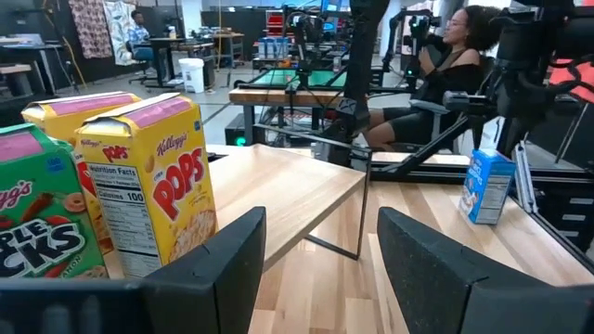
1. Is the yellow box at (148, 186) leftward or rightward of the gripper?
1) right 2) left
2) left
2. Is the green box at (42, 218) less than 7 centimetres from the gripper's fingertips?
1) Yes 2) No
2) No
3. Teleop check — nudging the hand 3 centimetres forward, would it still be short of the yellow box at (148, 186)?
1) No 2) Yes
2) Yes
